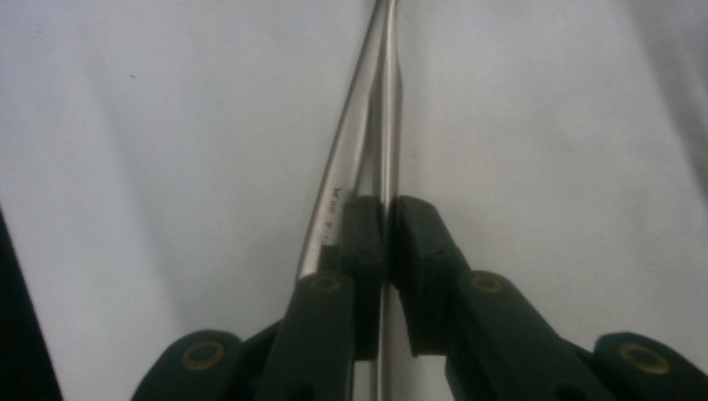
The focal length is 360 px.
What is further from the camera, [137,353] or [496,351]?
[137,353]

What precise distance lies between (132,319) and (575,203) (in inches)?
5.99

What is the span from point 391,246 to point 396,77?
4.9 centimetres

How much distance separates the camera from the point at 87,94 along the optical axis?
12.5cm

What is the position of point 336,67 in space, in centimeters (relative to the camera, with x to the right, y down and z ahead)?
(-0.5, -4.3, 11.7)

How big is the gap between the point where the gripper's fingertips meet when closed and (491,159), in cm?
4.0

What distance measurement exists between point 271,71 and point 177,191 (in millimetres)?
51

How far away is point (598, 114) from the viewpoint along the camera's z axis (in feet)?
0.36

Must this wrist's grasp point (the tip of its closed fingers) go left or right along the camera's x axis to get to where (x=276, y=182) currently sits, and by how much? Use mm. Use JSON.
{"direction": "left", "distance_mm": 34}

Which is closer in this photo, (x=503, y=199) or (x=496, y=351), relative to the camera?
(x=496, y=351)

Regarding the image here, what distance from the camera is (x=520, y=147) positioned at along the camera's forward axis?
4.44 inches

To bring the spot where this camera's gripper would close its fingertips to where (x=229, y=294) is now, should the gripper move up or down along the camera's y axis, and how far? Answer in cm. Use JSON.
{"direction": "down", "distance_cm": 2.5}

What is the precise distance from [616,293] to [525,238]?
1.29 inches

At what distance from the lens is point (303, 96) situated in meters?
0.12

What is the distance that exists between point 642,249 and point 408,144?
0.259 feet

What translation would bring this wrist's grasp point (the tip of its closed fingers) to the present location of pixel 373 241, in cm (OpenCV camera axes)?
(-0.5, 0.2, -3.7)

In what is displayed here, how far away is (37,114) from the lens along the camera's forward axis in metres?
0.13

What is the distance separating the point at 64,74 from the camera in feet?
0.41

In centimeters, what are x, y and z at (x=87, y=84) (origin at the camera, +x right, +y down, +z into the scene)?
(-9.2, -4.0, 12.5)

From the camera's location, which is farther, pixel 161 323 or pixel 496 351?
pixel 161 323

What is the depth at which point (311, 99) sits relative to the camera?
4.63 inches

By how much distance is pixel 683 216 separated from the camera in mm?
109

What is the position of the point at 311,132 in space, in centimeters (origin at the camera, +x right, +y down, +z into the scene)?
(-1.4, -2.2, 11.8)

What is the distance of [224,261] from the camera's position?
12.2 centimetres

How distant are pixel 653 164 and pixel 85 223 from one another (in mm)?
187
